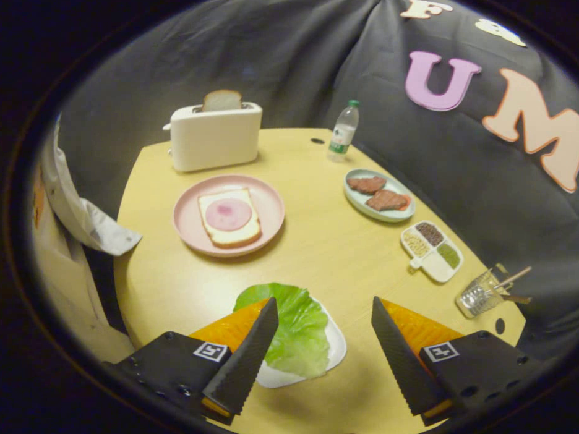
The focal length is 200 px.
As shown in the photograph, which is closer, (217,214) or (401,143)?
(217,214)

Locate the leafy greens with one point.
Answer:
[297, 329]

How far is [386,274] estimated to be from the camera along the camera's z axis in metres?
0.323

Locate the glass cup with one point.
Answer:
[480,295]

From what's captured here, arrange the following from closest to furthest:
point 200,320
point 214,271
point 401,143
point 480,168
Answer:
point 200,320
point 214,271
point 480,168
point 401,143

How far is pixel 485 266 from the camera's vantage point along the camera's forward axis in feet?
1.164

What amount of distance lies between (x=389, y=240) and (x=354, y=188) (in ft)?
0.583

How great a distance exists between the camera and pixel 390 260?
1.130 feet

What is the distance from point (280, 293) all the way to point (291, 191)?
283mm

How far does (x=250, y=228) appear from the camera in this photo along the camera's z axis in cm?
33.3

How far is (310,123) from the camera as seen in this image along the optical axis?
90.8cm

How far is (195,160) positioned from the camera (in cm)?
42.7

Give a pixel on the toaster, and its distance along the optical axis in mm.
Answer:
(214, 136), 402 mm

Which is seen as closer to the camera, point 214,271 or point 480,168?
point 214,271

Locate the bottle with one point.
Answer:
[343,131]

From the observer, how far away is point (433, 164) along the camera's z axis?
48.0 cm

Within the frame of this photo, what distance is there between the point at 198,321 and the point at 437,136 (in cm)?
73.5

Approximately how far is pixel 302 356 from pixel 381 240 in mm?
298

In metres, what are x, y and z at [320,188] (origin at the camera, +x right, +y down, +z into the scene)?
(0.073, -0.081, 0.489)

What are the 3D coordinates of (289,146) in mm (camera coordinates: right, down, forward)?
(-8, -264, 634)

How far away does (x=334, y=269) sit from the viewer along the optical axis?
0.325 m
